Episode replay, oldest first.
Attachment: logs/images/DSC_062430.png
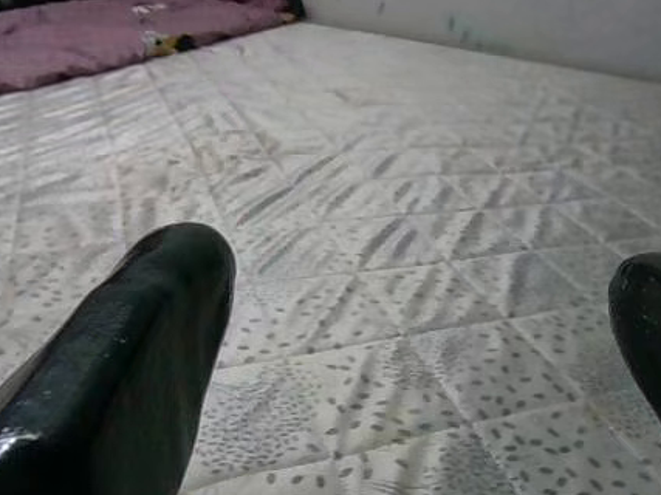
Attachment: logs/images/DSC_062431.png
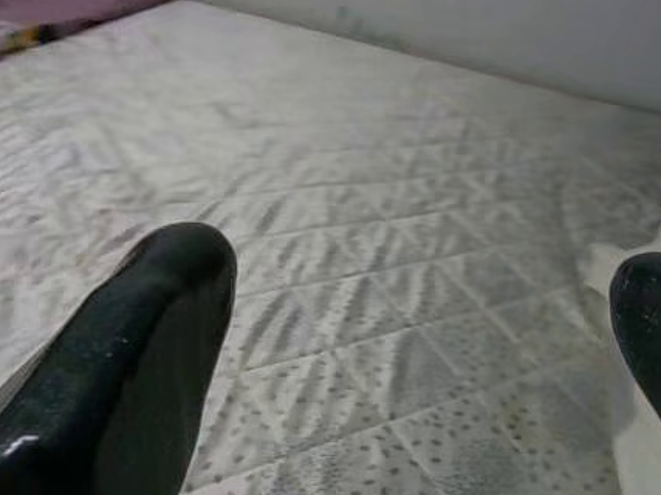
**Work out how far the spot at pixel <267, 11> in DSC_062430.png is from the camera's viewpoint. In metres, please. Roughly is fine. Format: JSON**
{"value_m": 1.55}

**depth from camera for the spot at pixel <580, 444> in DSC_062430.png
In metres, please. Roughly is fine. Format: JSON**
{"value_m": 0.42}

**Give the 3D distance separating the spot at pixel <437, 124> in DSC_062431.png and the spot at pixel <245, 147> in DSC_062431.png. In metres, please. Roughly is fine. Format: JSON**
{"value_m": 0.38}

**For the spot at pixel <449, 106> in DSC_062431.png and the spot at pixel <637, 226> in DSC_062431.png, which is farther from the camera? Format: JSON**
{"value": "spot at pixel <449, 106> in DSC_062431.png"}

